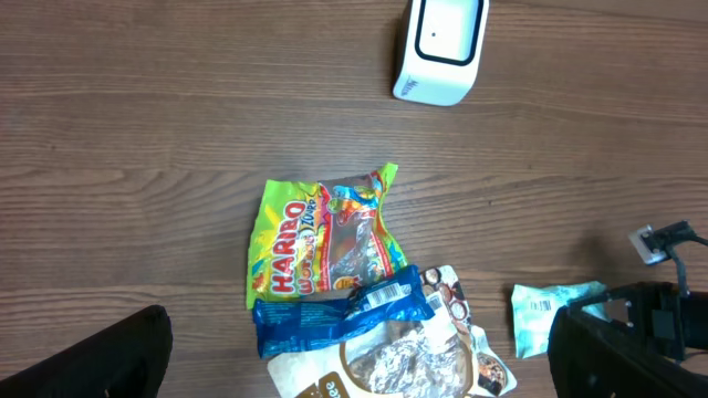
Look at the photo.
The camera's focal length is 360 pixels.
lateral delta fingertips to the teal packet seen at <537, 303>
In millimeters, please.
220 mm right
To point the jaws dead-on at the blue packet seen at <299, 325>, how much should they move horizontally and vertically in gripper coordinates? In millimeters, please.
56 mm left / 201 mm down
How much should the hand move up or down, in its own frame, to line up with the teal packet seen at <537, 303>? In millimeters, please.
230 mm down
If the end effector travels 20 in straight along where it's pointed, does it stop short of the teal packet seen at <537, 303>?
no
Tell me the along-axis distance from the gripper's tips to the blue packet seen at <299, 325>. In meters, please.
0.198 m
